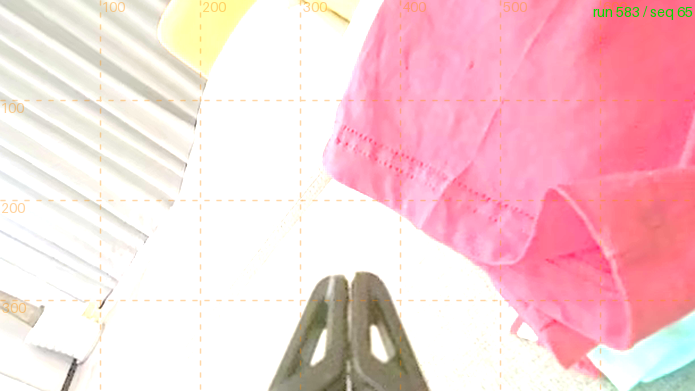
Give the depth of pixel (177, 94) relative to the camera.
379.6 centimeters.
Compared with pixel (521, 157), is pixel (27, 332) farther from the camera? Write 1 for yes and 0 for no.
1
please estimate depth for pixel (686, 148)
13.3 centimeters.
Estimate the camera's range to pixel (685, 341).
14.3 centimeters.
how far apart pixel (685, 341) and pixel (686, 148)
5.1 centimeters.
